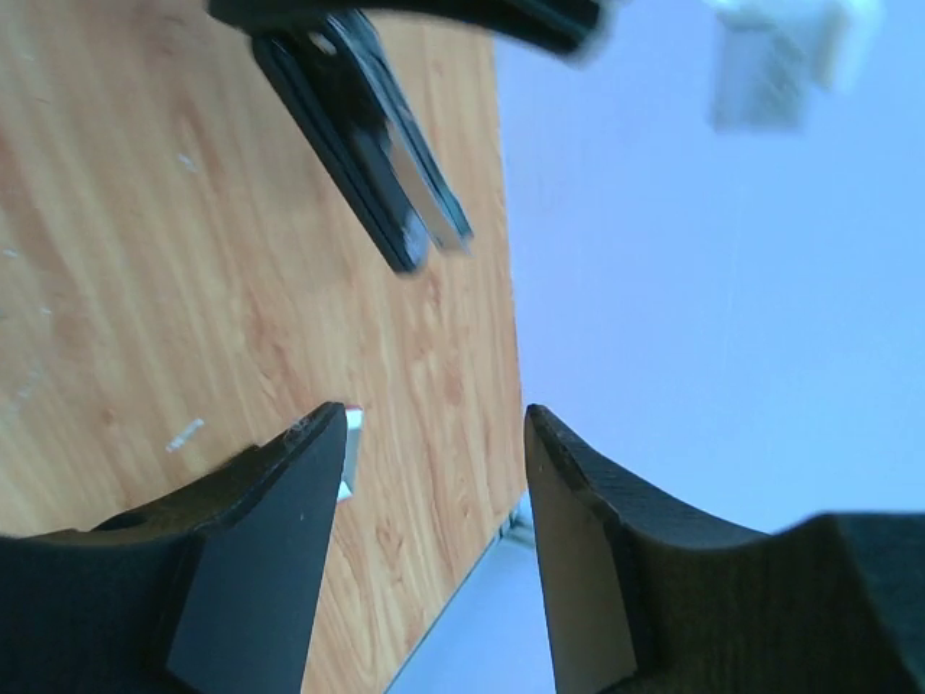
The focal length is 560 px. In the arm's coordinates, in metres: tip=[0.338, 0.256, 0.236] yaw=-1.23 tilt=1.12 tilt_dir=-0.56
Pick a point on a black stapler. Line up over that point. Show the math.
Black stapler: at (320, 54)
Where the gripper would land: (40, 318)
Offset right in the image ≈ 0.039 m
Offset up in the image ≈ 0.103 m
Image right, in the arm's axes = (cos(yaw), sin(yaw)) = (cos(-1.23), sin(-1.23)) = (0.334, -0.942)
Image up, in the arm's axes = (-sin(yaw), cos(yaw)) = (0.942, 0.334)
Move = offset right × image right + offset up × image up = 0.039 × (0.334, -0.942) + 0.103 × (0.942, 0.334) = (0.110, -0.002) m
Target = tip + move = (0.338, 0.256) + (0.110, -0.002) = (0.448, 0.254) m
Distance to move = √(0.110² + (-0.002)²) = 0.110 m
Lined up before moving (within 0.02 m)? 0.110 ≥ 0.02, so no
